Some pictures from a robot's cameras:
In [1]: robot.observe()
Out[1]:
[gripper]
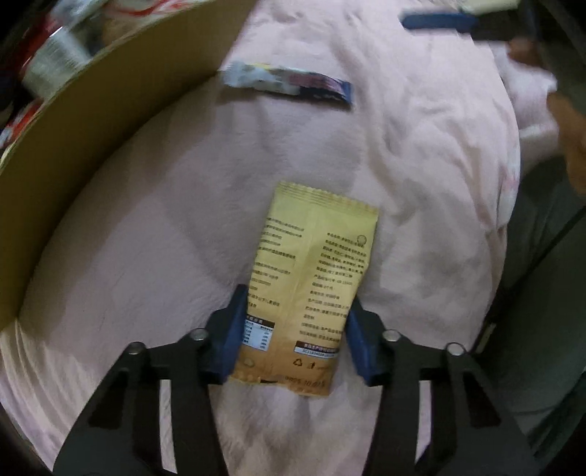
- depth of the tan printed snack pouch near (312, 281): 10 cm
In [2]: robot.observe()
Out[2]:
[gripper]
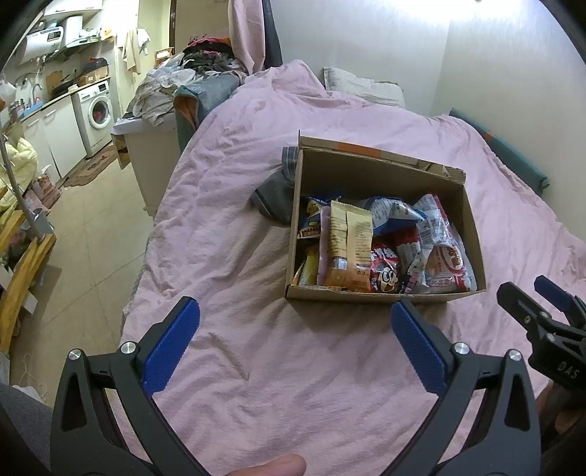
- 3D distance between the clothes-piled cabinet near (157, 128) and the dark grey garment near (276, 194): 57 cm
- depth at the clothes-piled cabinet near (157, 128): 61 cm
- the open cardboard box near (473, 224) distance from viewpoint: 27 cm
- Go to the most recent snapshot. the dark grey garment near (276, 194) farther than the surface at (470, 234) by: 12 cm
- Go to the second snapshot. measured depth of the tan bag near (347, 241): 25 cm
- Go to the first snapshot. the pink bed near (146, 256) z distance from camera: 9 cm
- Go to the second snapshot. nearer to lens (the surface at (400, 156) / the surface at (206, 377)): the surface at (206, 377)
